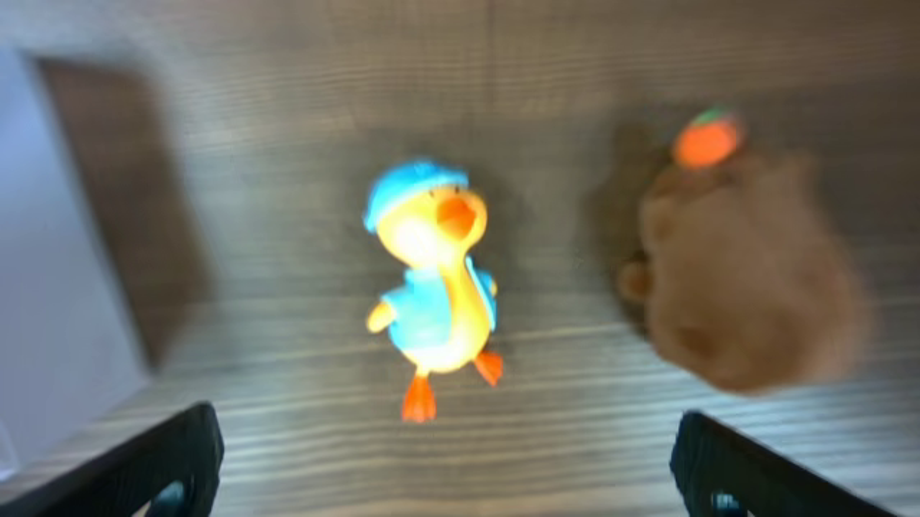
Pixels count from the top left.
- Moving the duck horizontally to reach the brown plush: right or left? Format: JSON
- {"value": "right"}
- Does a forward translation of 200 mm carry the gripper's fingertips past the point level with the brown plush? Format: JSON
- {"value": true}
